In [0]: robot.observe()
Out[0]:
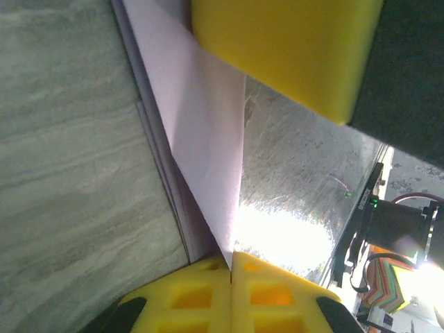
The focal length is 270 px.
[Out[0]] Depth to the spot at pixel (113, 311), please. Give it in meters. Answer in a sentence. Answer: The range from the camera to the spot at pixel (113, 311) is 0.064 m.
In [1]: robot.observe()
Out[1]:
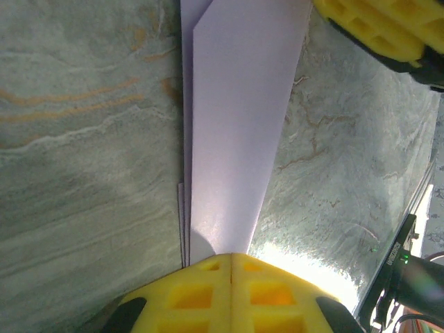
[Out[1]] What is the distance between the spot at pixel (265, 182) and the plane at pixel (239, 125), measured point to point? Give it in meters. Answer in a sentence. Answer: A straight line from the spot at pixel (265, 182) to the plane at pixel (239, 125) would be 0.027 m long.
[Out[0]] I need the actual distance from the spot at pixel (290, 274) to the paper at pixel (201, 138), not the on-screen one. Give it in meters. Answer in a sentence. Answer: The real-world distance between the spot at pixel (290, 274) and the paper at pixel (201, 138) is approximately 0.044 m.
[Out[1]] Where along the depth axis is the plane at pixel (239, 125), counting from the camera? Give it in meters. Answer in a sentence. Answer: From the lens, the plane at pixel (239, 125) is about 0.085 m away.
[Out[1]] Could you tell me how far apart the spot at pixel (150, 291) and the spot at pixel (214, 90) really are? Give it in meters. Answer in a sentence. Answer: A string stretched from the spot at pixel (150, 291) to the spot at pixel (214, 90) would measure 0.054 m.
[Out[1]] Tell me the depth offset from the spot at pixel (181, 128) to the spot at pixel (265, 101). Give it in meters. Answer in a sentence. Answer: The spot at pixel (265, 101) is more remote from the camera than the spot at pixel (181, 128) by 0.021 m.
